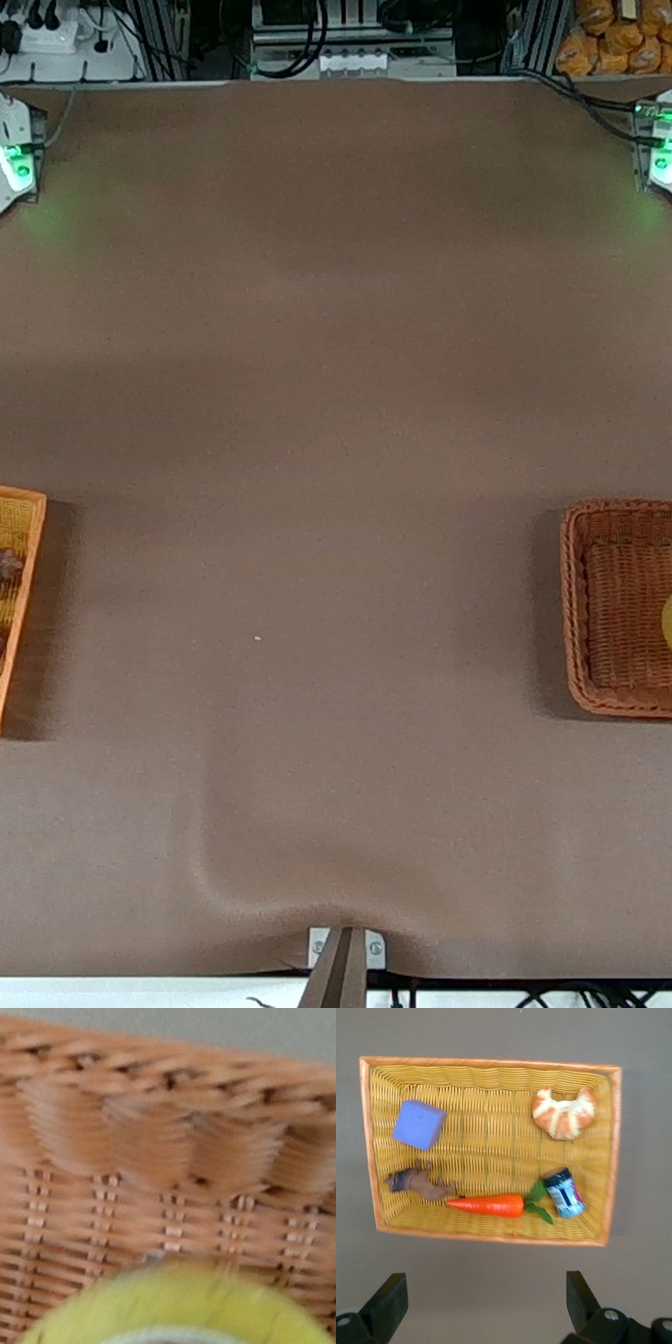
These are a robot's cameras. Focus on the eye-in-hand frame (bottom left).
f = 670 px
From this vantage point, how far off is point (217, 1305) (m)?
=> 0.166 m
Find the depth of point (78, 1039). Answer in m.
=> 0.166 m
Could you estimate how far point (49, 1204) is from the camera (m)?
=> 0.225 m
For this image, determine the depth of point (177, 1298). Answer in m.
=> 0.166 m
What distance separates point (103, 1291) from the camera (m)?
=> 0.169 m
